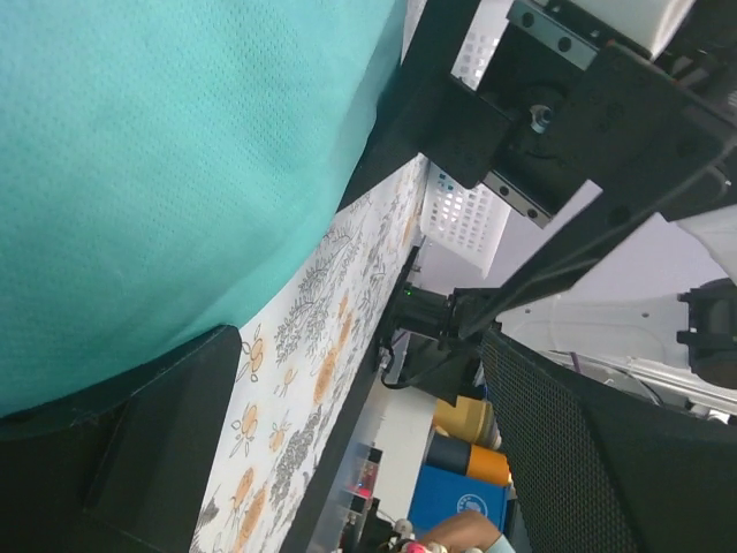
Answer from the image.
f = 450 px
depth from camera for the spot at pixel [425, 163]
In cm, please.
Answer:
52.8
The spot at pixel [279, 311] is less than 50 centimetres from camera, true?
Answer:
yes
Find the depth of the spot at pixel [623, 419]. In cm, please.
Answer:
7.4
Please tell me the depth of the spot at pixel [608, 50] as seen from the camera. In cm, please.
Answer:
17.7
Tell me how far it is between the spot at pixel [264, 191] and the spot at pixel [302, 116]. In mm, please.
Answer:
23
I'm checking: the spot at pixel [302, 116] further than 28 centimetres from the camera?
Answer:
no
